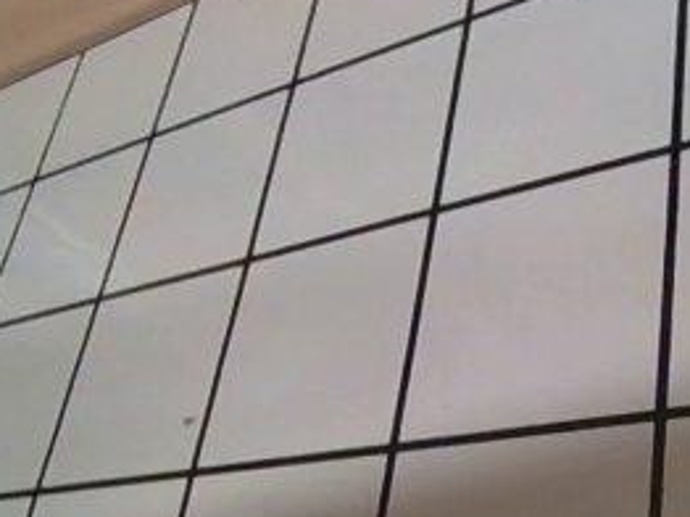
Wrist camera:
Input: distance from camera to the surface at <467, 507>? Tell me briefly.
Output: Roughly 12.8 inches from the viewpoint.
Input: What's the range from the camera to the surface at <467, 172>? Tell me briefly.
Output: The depth is 16.1 inches.
Input: Do you think the surface at <333, 452> or the surface at <106, 341> is closer to the camera? Tell me briefly.
Output: That's the surface at <333, 452>.
Input: Could you estimate how far the surface at <212, 375> is from the camera? Tell me briefly.
Output: It's roughly 17.4 inches from the lens.
Input: Estimate the true distance between the surface at <467, 507> and the surface at <212, 375>. Tell me briefly.
Output: 6.0 inches
Input: Distance of the surface at <17, 291> from the lens? Tell me briefly.
Output: It's roughly 23.1 inches from the lens.
Input: The surface at <59, 265>: more than 12 inches from the lens or not?
Output: yep
